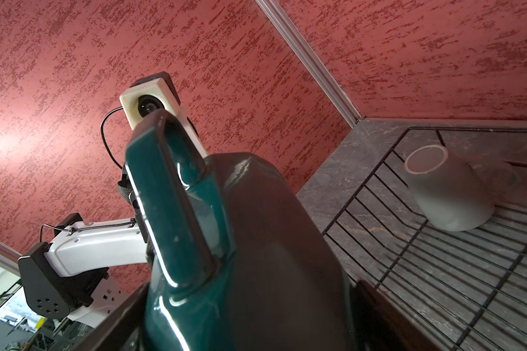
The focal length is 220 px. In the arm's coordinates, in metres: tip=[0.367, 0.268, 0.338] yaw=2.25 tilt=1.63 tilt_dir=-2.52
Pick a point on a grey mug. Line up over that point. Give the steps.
Grey mug: at (446, 187)
Where the gripper would land: below the picture
Offset right in the picture: about 0.156 m
Offset up in the picture: about 0.190 m
Picture right, in the arm's axes = (cos(yaw), sin(yaw)) = (cos(2.25), sin(2.25)) = (-0.628, 0.778)
Picture up, in the arm's axes = (-sin(yaw), cos(yaw)) = (-0.778, -0.628)
Move = offset right * picture right + offset up * picture up = 0.156 * (-0.628, 0.778) + 0.190 * (-0.778, -0.628) = (-0.246, 0.002) m
Goal = tip + move = (0.367, 0.268) + (-0.246, 0.002) = (0.121, 0.270) m
Length of the move = sqrt((-0.246)^2 + 0.002^2) = 0.246 m
Lined up before the move (within 0.02 m)? 0.246 >= 0.02, so no
